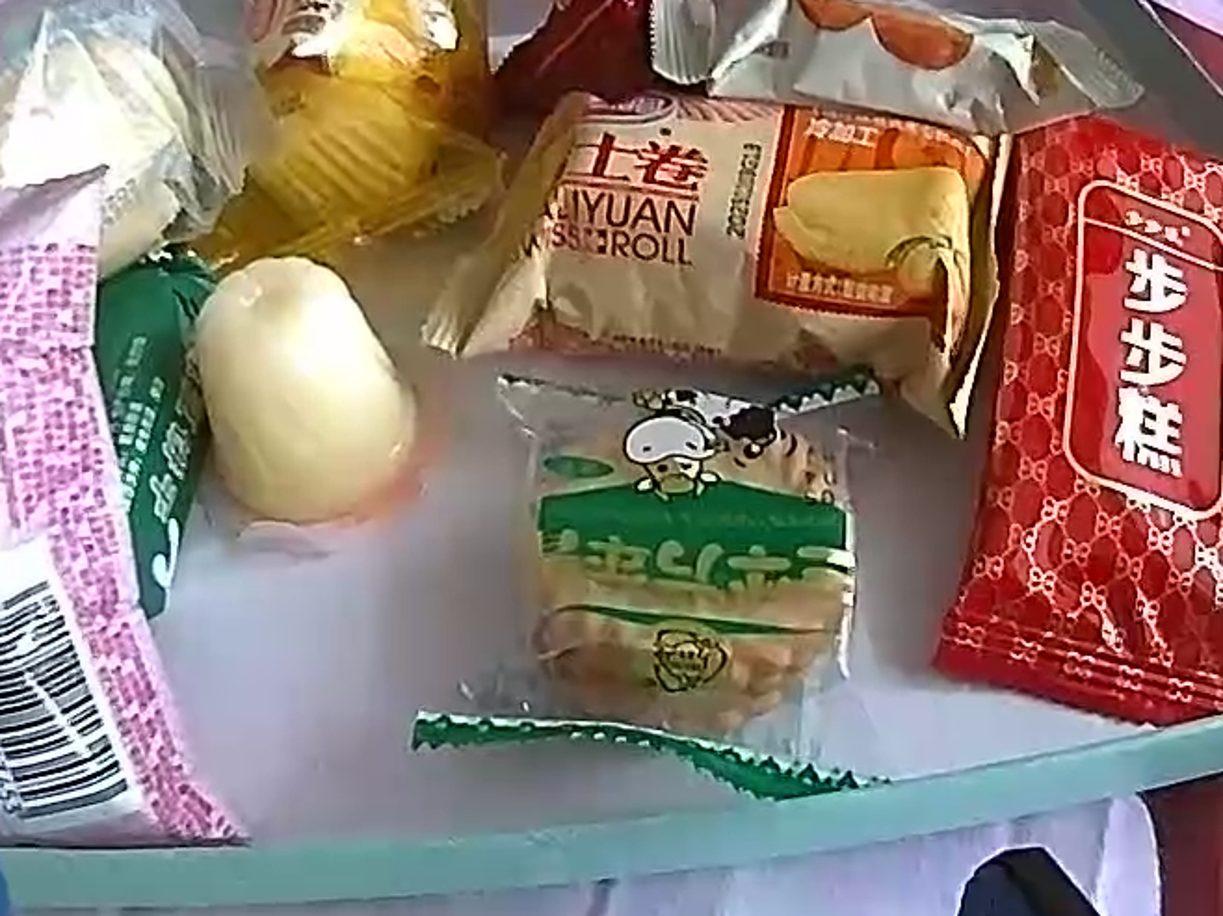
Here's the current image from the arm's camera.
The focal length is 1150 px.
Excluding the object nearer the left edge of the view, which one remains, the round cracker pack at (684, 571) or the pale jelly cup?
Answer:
The round cracker pack
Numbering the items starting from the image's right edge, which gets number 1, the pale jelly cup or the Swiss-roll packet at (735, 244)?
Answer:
The Swiss-roll packet
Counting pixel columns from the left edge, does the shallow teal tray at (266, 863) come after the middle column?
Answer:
No
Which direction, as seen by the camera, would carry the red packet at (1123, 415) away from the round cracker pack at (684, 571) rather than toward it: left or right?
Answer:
Right
